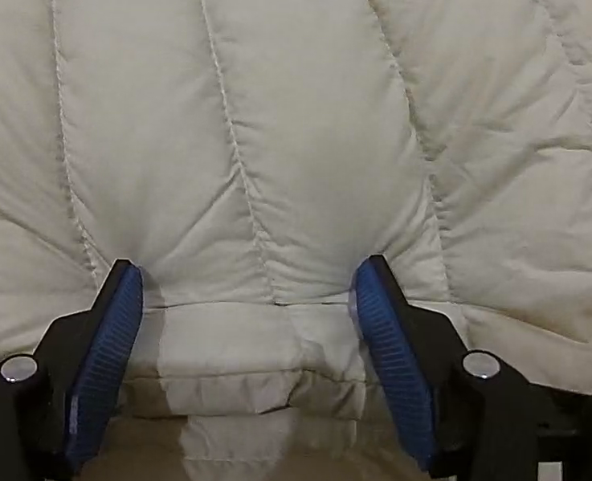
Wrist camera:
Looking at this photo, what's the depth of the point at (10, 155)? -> 10.5 cm
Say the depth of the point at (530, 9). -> 11.4 cm
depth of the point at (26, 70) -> 11.0 cm
